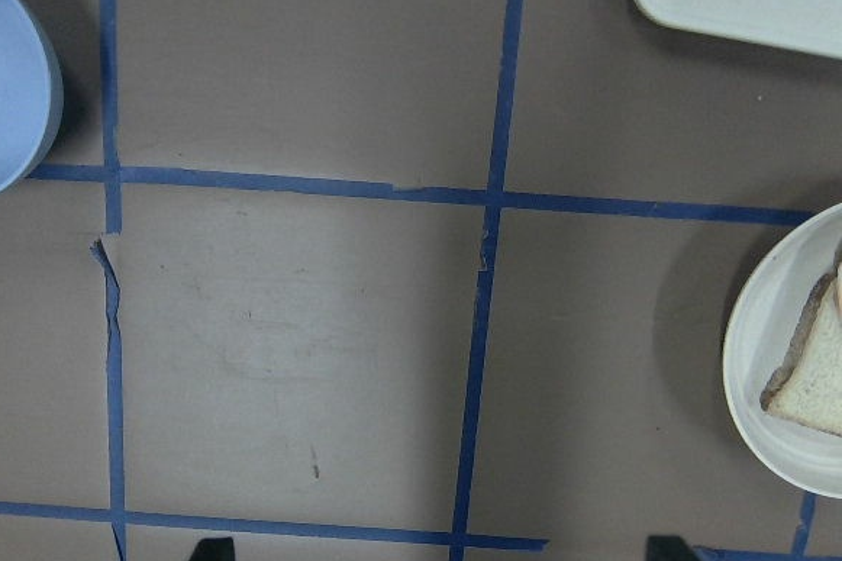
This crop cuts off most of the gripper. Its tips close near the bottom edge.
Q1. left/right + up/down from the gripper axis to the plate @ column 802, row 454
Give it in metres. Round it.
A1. 0.26 m to the right, then 0.07 m down.

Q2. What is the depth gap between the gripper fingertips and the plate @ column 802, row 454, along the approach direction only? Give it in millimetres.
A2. 280 mm.

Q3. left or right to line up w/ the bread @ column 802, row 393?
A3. Right.

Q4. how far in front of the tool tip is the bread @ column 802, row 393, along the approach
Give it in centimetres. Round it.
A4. 26 cm.

